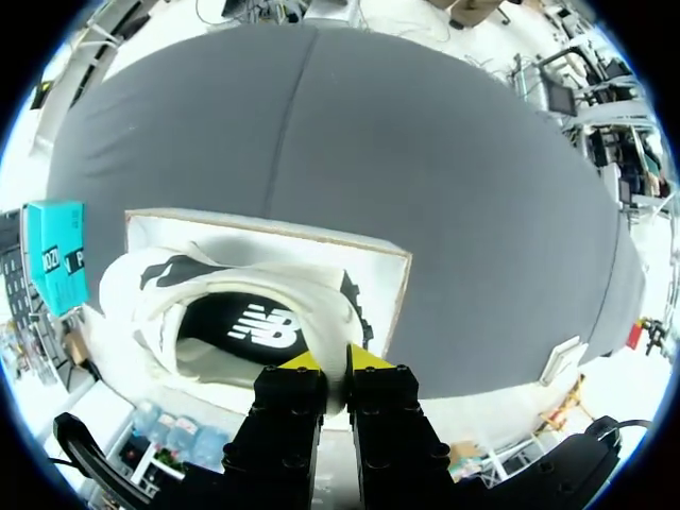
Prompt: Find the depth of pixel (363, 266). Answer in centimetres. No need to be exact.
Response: Depth: 22 centimetres.

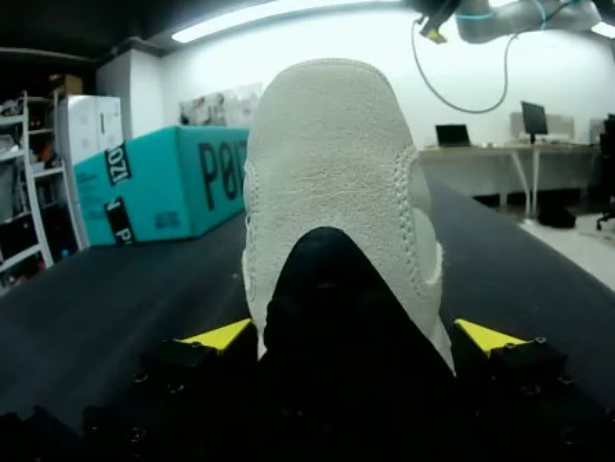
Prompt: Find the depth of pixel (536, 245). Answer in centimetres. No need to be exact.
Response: Depth: 20 centimetres.

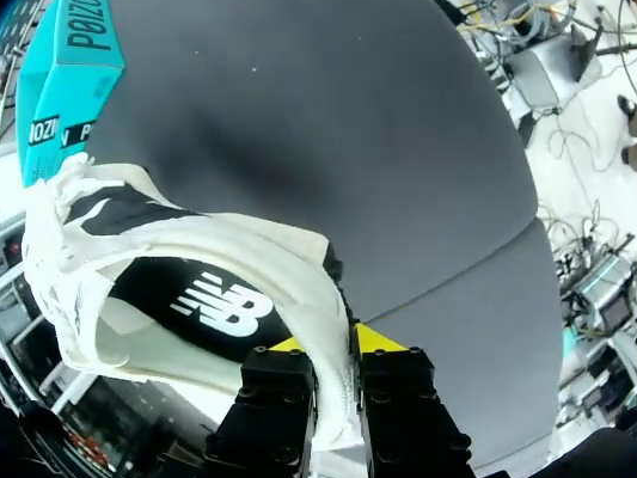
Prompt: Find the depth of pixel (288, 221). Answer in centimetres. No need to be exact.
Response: Depth: 31 centimetres.

